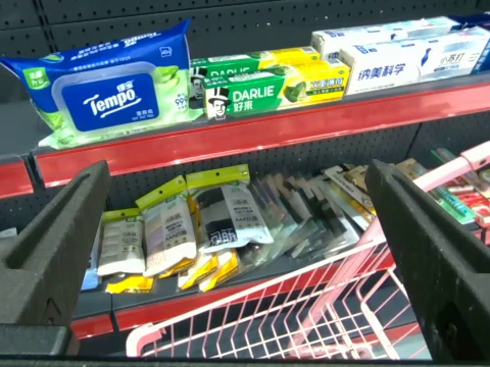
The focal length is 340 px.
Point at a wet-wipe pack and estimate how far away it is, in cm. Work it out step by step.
Location: (107, 88)
Opposite edges: (32, 102), (188, 72)
Apparent size = sqrt((188 - 32)**2 + (102 - 72)**2) = 159 px
Real size ~ 17.5 cm
Distance from the camera = focal length * real size / apparent size = 340 * 17.5 / 159 = 37.4 cm
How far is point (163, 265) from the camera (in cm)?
71.3
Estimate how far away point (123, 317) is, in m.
0.715
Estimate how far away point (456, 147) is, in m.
0.994
